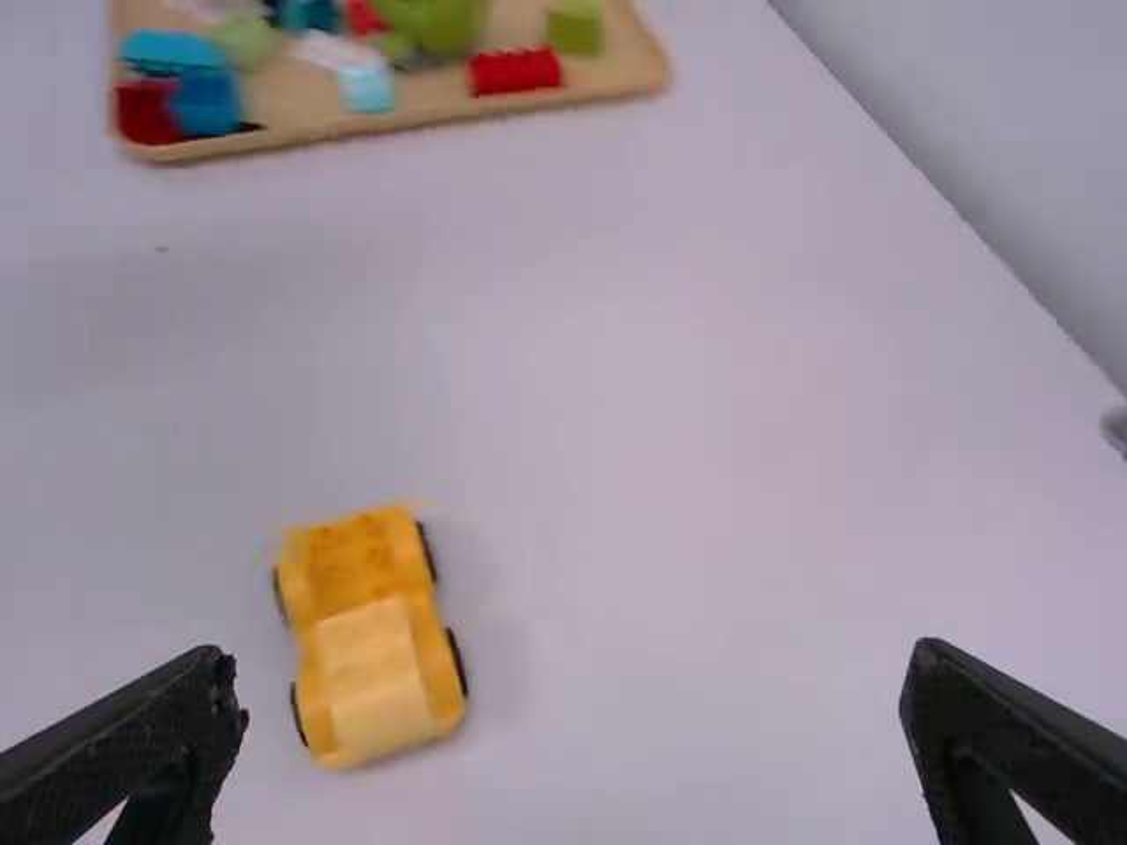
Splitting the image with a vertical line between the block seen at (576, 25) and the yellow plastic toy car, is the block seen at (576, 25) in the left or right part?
right
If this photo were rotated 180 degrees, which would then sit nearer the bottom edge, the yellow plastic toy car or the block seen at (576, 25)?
the block
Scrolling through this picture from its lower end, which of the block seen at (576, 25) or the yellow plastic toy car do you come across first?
the yellow plastic toy car
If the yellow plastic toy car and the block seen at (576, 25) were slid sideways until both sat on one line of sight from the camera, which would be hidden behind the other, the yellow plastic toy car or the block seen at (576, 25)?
the block
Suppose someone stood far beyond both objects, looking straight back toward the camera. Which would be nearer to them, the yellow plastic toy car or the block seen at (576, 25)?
the block
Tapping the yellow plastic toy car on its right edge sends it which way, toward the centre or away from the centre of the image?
away from the centre
